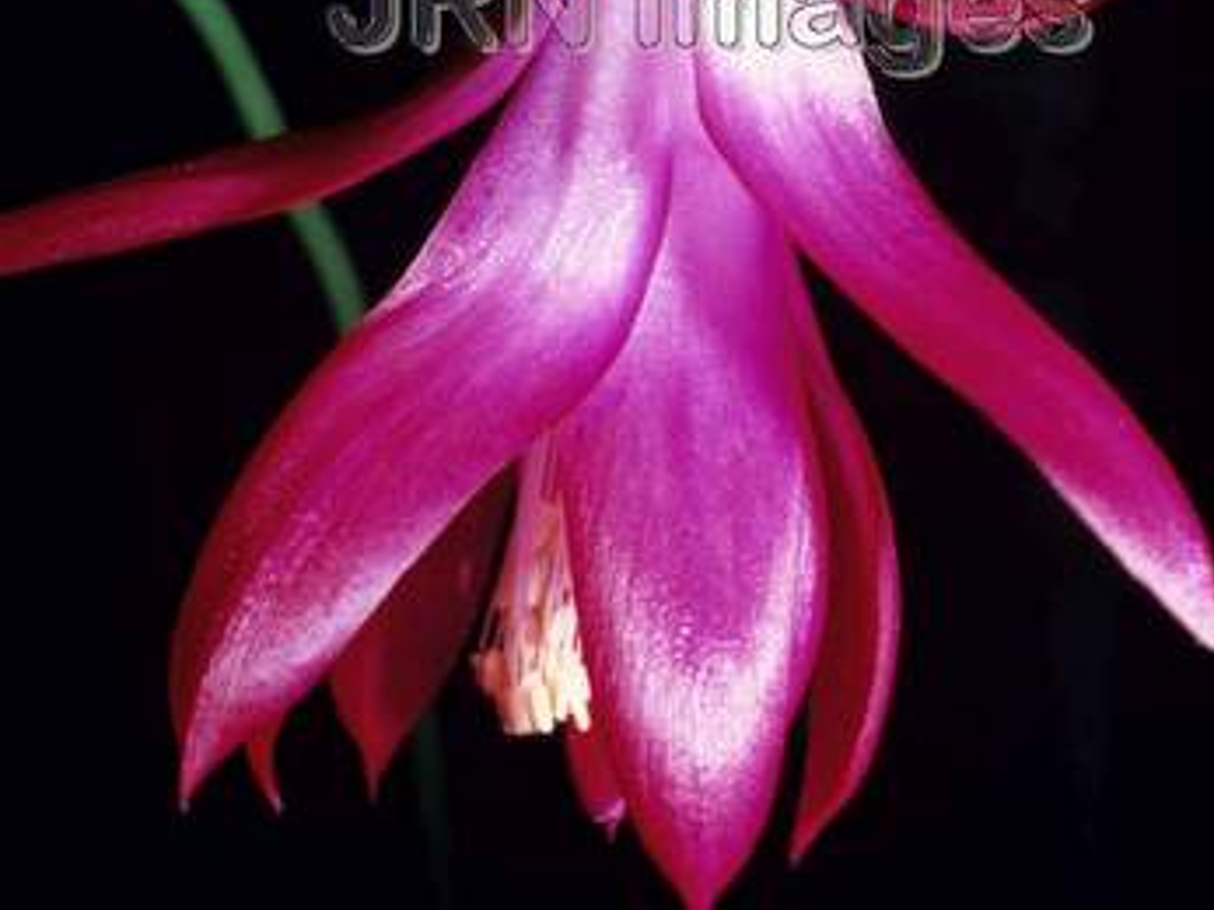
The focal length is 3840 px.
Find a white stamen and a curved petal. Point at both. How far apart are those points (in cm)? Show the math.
White stamen: pixel (537, 617), depth: about 12.4 cm
Curved petal: pixel (432, 383), depth: about 11.4 cm
Offset across the image: about 0.9 cm
Depth offset = 12.4 - 11.4 = 1.0 cm
Distance = sqrt(offset across the image^2 + depth offset^2) = sqrt(0.9^2 + 1.0^2) = 1.3 cm
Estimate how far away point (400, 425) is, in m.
0.113
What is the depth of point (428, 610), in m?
0.124
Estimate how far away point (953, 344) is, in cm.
11.1
